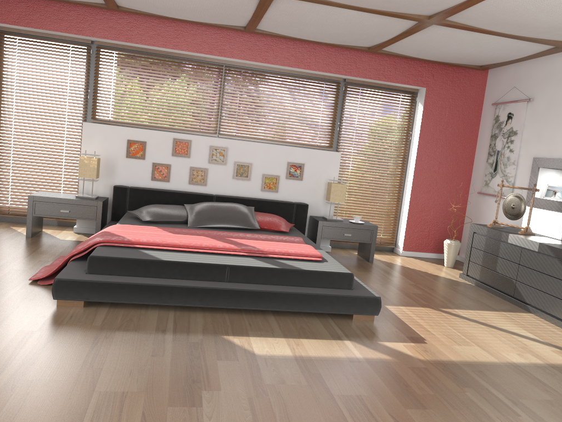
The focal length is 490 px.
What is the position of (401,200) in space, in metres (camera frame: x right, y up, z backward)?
(1.56, 0.14, -6.36)

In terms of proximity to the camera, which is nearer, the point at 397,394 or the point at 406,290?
the point at 397,394

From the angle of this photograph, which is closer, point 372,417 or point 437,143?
point 372,417

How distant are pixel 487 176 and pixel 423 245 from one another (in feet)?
3.73

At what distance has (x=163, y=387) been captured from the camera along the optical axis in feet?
7.31

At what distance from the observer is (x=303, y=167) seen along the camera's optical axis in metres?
5.74

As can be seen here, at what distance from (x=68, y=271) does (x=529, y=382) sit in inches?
113

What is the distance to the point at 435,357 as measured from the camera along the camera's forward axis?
9.73 feet

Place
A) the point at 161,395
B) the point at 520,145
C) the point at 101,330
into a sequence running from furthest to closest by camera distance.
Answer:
the point at 520,145, the point at 101,330, the point at 161,395

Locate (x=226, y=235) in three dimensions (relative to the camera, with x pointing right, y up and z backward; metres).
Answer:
(-0.48, -0.22, -4.34)

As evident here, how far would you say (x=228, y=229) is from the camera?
4.86m

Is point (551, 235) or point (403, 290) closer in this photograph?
point (403, 290)

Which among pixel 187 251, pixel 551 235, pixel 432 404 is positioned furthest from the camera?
pixel 551 235

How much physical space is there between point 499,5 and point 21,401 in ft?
12.6

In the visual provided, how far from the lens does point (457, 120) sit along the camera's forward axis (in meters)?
6.14

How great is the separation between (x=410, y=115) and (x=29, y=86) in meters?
4.49

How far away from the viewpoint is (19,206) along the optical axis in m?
5.50

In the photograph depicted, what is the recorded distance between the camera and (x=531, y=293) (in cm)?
425

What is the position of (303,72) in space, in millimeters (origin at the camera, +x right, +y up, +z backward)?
(264, 1655, -5851)

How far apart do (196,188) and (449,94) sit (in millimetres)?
3308

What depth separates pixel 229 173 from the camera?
5.59 m

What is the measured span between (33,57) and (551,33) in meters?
5.08

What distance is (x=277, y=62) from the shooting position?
5.62 metres
